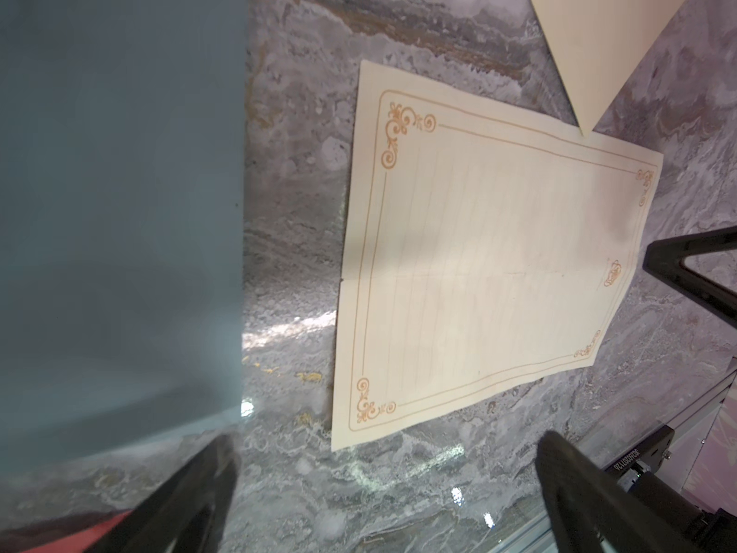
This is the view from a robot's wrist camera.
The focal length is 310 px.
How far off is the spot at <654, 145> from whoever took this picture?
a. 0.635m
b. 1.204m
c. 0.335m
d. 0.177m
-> d
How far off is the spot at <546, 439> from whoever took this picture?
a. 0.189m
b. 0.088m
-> b
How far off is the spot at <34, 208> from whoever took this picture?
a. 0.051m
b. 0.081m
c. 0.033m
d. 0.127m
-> b
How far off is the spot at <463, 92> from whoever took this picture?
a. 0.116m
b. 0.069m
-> a
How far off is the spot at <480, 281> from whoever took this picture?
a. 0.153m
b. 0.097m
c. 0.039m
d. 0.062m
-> a
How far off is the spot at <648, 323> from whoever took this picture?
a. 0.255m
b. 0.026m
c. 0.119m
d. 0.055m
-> a
